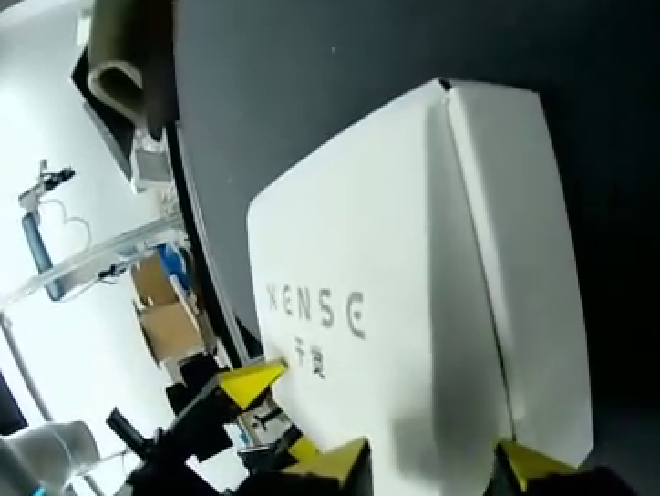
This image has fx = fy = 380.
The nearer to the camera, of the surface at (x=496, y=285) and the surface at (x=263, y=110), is the surface at (x=496, y=285).
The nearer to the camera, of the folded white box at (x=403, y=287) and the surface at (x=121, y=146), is the folded white box at (x=403, y=287).
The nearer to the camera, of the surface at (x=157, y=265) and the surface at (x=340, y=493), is the surface at (x=340, y=493).
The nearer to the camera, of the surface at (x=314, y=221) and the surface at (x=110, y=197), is the surface at (x=314, y=221).
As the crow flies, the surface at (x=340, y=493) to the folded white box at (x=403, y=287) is 0.06 m.
